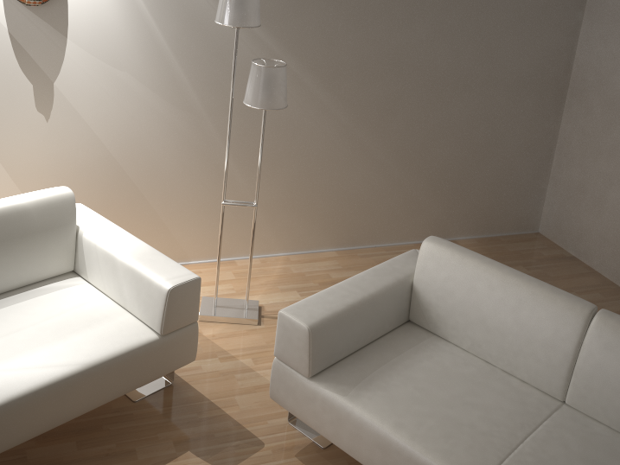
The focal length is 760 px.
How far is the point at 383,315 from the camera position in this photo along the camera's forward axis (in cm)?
311

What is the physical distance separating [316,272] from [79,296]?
5.23 ft

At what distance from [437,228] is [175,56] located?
6.82 feet

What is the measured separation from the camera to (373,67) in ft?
13.9

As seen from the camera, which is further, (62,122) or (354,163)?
(354,163)

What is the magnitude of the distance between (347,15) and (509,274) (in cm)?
179

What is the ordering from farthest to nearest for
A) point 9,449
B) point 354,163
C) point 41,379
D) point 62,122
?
1. point 354,163
2. point 62,122
3. point 9,449
4. point 41,379

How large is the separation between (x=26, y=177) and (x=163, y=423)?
1.46 metres

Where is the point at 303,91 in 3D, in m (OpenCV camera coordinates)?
(-0.03, -0.78, 4.13)

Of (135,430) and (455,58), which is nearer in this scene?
(135,430)

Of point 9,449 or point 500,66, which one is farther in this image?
point 500,66

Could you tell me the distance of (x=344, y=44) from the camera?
4.10 m

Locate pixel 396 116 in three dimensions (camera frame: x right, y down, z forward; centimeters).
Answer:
(51, -69, 443)

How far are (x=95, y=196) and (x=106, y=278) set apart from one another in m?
0.90

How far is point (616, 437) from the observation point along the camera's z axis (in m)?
2.72

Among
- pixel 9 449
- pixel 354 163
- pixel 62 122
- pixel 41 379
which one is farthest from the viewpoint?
pixel 354 163

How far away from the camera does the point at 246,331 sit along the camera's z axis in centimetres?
378

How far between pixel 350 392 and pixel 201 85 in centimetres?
185

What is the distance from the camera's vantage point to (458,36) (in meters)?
4.36

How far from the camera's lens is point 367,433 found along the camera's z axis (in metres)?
2.71

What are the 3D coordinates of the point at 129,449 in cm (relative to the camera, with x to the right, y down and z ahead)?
(-68, 80, 298)

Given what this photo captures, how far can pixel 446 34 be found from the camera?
170 inches

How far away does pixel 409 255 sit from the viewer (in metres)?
3.40
